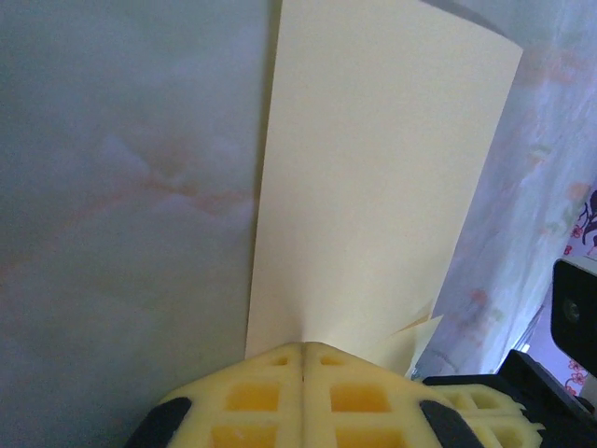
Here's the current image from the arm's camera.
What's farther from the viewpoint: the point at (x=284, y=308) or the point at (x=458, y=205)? The point at (x=458, y=205), it's more distant.
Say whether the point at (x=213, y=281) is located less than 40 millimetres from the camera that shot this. no
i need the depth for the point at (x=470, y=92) Roughly 117 millimetres from the viewpoint.
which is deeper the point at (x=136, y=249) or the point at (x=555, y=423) Probably the point at (x=555, y=423).
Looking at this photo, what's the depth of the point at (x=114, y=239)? 50 millimetres, roughly.
